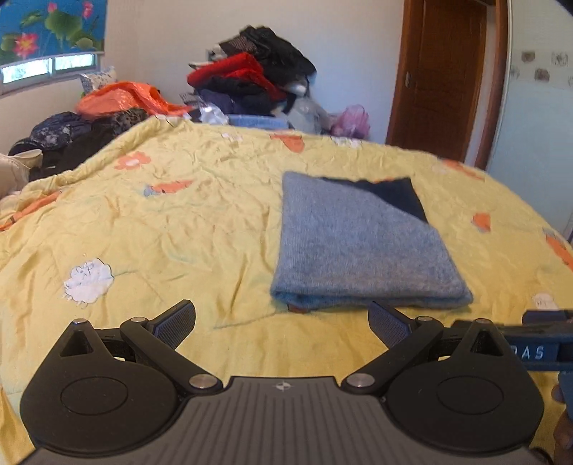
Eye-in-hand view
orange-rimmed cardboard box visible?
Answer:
no
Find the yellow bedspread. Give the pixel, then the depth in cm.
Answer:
<161, 229>, 30.7 cm
